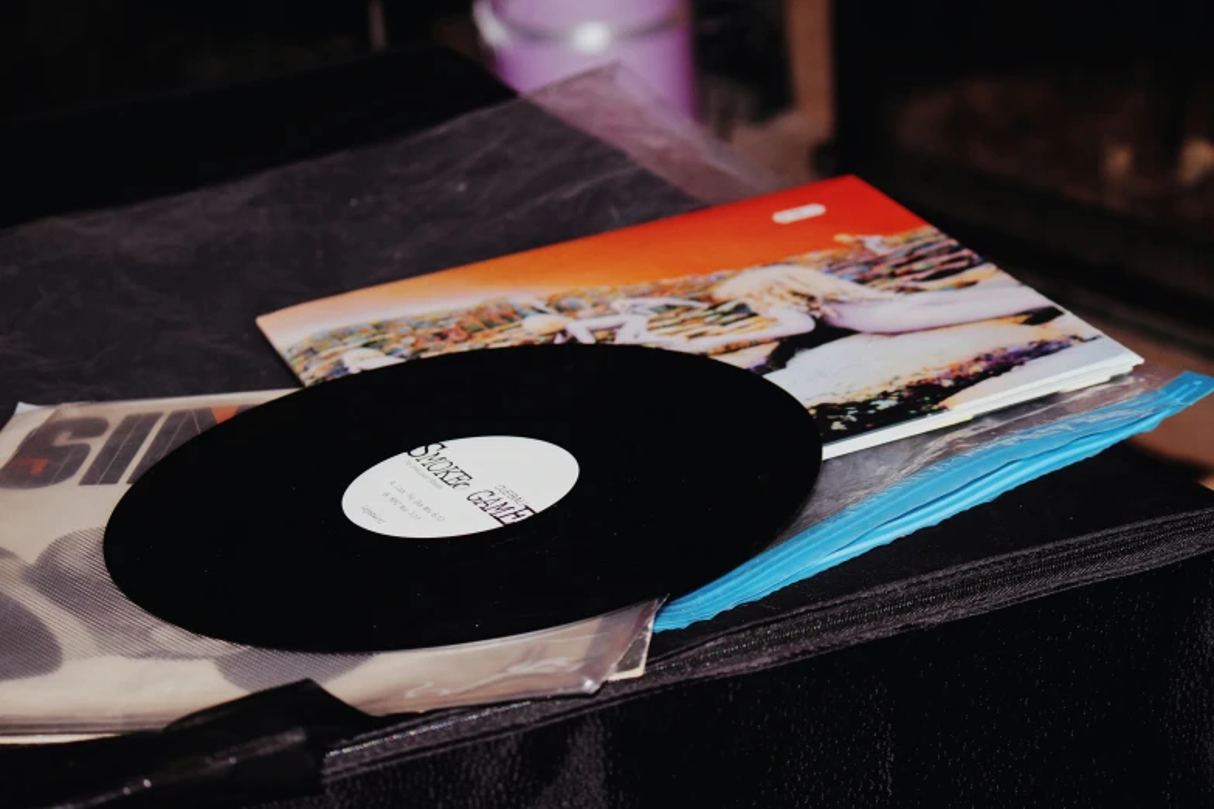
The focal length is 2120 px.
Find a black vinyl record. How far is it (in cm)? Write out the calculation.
Location: (464, 499)
Edges: (110, 555), (817, 444)
Apparent span = √((817 - 110)² + (555 - 444)²) = 716 px
Actual span ≈ 28.8 cm
Distance from the camera = focal length × actual span / apparent span = 2120 × 28.8 / 716 = 85.3 cm
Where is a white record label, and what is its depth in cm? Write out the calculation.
Location: (459, 485)
Edges: (341, 507), (577, 467)
Apparent span = √((577 - 341)² + (507 - 467)²) = 239 px
Actual span ≈ 9.7 cm
Distance from the camera = focal length × actual span / apparent span = 2120 × 9.7 / 239 = 86.0 cm
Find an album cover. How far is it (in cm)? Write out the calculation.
Location: (748, 307)
Edges: (258, 320), (1132, 357)
Apparent span = √((1132 - 258)² + (357 - 320)²) = 875 px
Actual span ≈ 43.1 cm
Distance from the camera = focal length × actual span / apparent span = 2120 × 43.1 / 875 = 104.4 cm
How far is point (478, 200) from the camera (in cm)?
130.0
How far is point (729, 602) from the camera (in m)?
0.838
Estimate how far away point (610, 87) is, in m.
1.465
